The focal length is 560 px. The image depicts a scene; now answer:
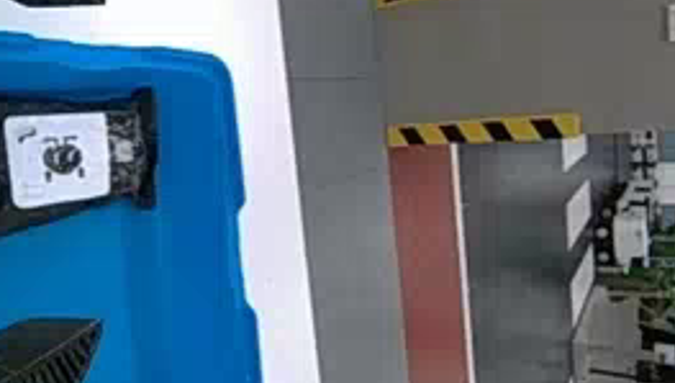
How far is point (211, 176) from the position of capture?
0.425 meters

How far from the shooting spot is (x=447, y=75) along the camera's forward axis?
2.340 metres

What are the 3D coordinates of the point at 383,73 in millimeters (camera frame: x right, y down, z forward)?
(203, -532, 2485)

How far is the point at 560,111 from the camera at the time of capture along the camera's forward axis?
7.039 feet

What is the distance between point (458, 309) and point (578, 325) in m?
4.332

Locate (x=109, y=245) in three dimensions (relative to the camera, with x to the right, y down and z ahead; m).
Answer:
(-0.174, 0.041, 0.415)

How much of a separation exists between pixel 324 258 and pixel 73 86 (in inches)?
70.26

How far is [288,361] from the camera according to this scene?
606mm

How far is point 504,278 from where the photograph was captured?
13.946ft

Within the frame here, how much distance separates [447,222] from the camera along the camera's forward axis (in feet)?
10.979

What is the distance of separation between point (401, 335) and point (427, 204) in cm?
76.7

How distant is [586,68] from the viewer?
2074mm

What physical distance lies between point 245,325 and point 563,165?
6.590m

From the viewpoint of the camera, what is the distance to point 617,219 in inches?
337.66

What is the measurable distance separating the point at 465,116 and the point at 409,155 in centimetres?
60.0

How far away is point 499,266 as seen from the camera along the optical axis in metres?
4.126

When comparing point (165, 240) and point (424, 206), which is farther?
point (424, 206)

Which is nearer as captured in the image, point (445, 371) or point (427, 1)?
point (427, 1)

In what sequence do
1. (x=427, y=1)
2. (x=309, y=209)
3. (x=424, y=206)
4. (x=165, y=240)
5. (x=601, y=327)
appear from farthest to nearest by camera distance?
(x=601, y=327) → (x=424, y=206) → (x=427, y=1) → (x=309, y=209) → (x=165, y=240)

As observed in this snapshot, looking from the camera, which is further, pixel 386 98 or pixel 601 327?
pixel 601 327

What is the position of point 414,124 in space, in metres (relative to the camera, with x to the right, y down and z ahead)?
(0.333, -0.296, 2.449)

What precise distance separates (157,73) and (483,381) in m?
3.780

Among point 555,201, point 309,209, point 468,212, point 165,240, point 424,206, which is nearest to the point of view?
point 165,240
